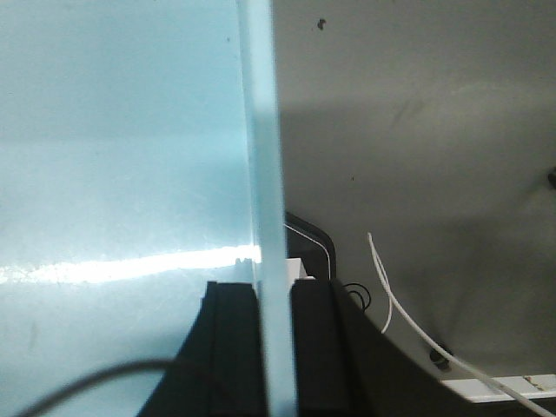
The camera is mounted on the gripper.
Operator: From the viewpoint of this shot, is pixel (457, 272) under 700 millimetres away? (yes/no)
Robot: no
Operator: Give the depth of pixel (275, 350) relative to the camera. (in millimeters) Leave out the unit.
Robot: 90
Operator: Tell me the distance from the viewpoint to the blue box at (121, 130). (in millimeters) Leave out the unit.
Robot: 185
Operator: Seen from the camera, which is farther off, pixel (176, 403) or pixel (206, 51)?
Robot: pixel (206, 51)
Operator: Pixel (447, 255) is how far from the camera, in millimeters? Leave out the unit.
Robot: 1018
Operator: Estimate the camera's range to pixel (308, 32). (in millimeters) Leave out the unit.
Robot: 1020
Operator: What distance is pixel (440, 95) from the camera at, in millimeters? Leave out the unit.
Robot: 1006
